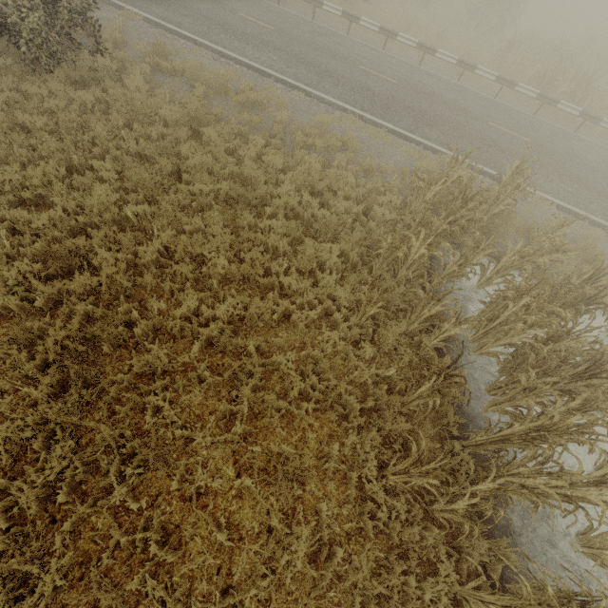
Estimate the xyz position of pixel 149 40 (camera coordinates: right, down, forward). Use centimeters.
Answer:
(-547, -934, 1077)

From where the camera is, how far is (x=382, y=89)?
469 inches

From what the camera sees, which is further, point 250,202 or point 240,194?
point 250,202

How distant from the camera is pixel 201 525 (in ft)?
12.8

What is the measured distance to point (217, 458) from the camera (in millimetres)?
4355

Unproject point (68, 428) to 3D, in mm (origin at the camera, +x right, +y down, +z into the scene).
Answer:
(-3020, 1604, 3904)

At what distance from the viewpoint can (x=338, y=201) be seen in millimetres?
7520

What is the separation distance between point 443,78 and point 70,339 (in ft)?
59.5

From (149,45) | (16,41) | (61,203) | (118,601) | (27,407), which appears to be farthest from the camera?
(149,45)

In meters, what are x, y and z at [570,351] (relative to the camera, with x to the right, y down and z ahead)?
(4.77, 0.86, 5.44)

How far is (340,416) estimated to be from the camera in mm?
5043

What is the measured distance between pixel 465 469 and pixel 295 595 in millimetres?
2820

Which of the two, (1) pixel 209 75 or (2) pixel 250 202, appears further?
(1) pixel 209 75

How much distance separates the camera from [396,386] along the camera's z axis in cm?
534

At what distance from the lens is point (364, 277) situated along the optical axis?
6.66 metres

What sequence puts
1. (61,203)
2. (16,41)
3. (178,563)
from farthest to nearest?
(16,41) > (61,203) > (178,563)

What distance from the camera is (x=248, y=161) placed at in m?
7.61

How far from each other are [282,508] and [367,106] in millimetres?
12282

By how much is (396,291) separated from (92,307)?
542 cm

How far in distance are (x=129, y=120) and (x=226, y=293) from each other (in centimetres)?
592

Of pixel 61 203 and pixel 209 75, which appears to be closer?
pixel 61 203

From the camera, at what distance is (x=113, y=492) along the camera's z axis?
359 centimetres

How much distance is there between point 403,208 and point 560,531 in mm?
7403
